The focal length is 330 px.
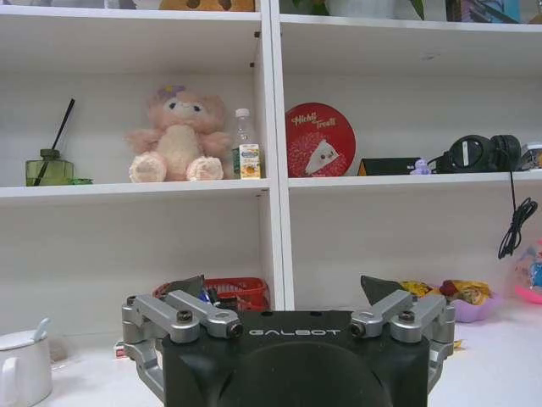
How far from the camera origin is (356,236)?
90.6cm

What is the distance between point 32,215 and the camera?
80.2cm

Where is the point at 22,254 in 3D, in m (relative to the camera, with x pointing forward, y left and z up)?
(0.796, 0.589, -0.116)

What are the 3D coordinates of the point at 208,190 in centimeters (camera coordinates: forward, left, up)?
(64.1, 11.1, 3.1)

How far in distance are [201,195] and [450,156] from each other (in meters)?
0.592

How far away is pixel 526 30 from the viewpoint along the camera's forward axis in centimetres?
74.2

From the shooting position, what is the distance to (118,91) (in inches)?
33.14

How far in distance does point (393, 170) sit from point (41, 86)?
35.49 inches

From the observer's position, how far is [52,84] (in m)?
0.820

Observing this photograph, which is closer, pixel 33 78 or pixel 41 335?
pixel 41 335

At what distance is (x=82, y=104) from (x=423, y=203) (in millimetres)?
945

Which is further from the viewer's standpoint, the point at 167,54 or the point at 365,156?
the point at 365,156

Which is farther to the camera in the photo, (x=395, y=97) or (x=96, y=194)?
(x=395, y=97)

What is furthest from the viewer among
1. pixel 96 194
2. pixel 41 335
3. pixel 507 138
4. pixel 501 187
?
pixel 501 187

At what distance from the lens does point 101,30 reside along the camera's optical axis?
659 mm

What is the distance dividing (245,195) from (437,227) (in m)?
0.562

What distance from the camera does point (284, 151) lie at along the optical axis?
0.655 metres

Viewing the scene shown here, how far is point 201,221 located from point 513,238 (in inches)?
27.89

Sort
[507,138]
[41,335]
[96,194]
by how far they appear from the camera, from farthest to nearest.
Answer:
[507,138], [96,194], [41,335]

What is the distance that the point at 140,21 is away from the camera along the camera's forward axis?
0.639 m

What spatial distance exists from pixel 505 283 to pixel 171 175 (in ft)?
3.195

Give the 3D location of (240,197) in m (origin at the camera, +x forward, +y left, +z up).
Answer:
(0.832, 0.064, 0.023)

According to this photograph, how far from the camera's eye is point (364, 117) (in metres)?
0.926
